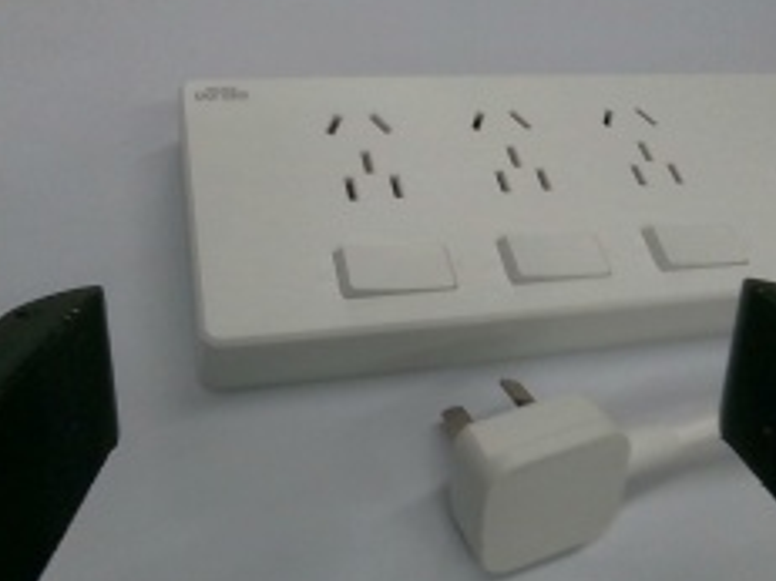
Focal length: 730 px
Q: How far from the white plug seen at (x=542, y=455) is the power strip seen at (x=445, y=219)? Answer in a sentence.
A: My estimate is 7.0 cm.
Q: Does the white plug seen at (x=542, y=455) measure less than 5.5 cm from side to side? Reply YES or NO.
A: YES
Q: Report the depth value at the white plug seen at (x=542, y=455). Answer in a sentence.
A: I'd say 14.9 cm.
